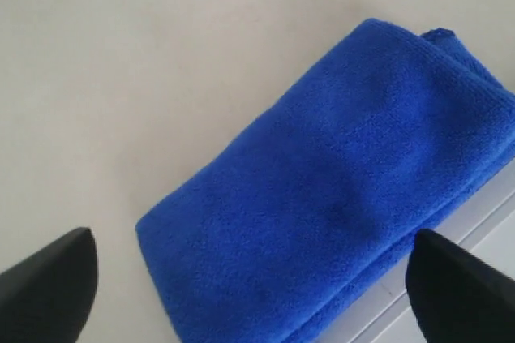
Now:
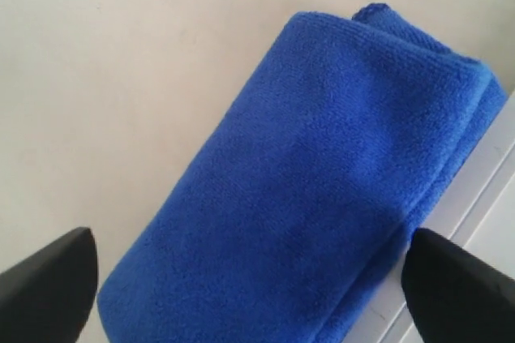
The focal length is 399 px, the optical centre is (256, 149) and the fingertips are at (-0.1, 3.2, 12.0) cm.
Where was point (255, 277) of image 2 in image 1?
[294, 237]
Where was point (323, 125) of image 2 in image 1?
[378, 123]
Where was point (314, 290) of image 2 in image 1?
[344, 258]
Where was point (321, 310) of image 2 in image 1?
[346, 276]
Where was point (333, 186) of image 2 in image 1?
[377, 177]
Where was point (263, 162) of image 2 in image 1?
[318, 143]
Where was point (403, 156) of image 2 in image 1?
[442, 165]
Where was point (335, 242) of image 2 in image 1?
[369, 222]
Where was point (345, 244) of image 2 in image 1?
[378, 226]
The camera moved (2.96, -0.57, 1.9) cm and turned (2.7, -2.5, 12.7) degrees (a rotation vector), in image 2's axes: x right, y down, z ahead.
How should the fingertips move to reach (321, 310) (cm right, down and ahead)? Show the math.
In image 1: (346, 276)
Lens distortion: small
Without the rotation = (346, 276) rotated by (-2.7, 2.5, -12.7) degrees = (395, 273)
Shift in x = 395 - 321 = 74 px
Pixels from centre = 395 - 256 = 139 px
Depth = (focal length * move right - pixels from centre * move ahead) / shift = (399 * 2.96 - 139 * 1.9) / 74 = (1181.04 - 264.1) / 74 = 916.94 / 74 = 12.4 cm
Right of the camera = (x - centre x) * depth / focal length = (321 - 256) * 12.4 / 399 = 2.0 cm
Down from the camera = (y - centre y) * depth / focal length = (310 - 149) * 12.4 / 399 = 5.0 cm
From the fingertips = (right, down, depth) - fingertips = (2.0, 5.0, 12.4) - (-0.1, 3.2, 12.0) = (2.1, 1.8, 0.4) cm
Between the fingers? maybe
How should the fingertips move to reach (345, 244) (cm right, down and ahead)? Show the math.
In image 1: (378, 226)
Lens distortion: small
Without the rotation = (378, 226) rotated by (-2.7, 2.5, -12.7) degrees = (415, 215)
Shift in x = 415 - 345 = 70 px
Pixels from centre = 415 - 256 = 159 px
Depth = (focal length * move right - pixels from centre * move ahead) / shift = (399 * 2.96 - 159 * 1.9) / 70 = (1181.04 - 302.1) / 70 = 878.94 / 70 = 12.6 cm
Right of the camera = (x - centre x) * depth / focal length = (345 - 256) * 12.6 / 399 = 2.8 cm
Down from the camera = (y - centre y) * depth / focal length = (244 - 149) * 12.6 / 399 = 3.0 cm
From the fingertips = (right, down, depth) - fingertips = (2.8, 3.0, 12.6) - (-0.1, 3.2, 12.0) = (2.9, -0.2, 0.6) cm
Between the fingers? maybe
